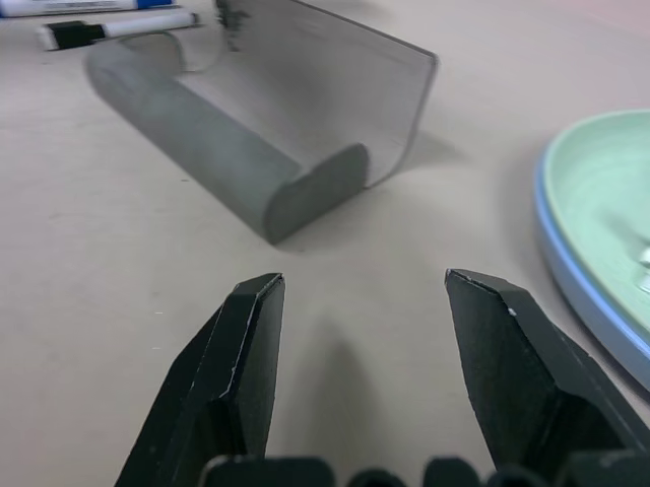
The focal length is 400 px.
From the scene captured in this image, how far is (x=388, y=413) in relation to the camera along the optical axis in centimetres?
10.5

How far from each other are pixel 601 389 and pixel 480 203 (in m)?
0.12

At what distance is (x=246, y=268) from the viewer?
136 millimetres

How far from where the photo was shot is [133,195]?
0.15 meters

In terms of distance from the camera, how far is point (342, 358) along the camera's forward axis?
11.4 cm

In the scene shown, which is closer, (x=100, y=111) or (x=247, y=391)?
(x=247, y=391)

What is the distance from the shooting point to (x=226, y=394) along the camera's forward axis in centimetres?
6.1

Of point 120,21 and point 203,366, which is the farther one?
point 120,21

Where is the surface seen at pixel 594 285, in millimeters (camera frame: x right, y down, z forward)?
(79, 12, 114)

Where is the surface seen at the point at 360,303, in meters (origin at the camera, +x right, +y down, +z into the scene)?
(0.013, 0.020, 0.129)

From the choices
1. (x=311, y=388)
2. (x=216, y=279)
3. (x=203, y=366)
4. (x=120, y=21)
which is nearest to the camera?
(x=203, y=366)

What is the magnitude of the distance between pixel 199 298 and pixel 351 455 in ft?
0.21

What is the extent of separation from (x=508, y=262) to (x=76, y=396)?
0.474 ft

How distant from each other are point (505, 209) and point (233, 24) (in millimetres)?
173

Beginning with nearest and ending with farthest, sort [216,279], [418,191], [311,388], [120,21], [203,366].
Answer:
[203,366] → [311,388] → [216,279] → [418,191] → [120,21]

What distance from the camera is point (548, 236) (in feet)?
0.42

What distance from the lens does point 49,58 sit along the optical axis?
21.9cm

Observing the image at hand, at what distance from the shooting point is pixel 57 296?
4.69 inches

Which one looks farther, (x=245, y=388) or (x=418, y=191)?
(x=418, y=191)

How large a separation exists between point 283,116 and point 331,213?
0.07 m

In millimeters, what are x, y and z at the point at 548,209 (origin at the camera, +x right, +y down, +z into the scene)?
(75, -11, 129)

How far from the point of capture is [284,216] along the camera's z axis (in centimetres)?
13.6

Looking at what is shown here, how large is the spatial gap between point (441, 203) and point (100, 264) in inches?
5.14
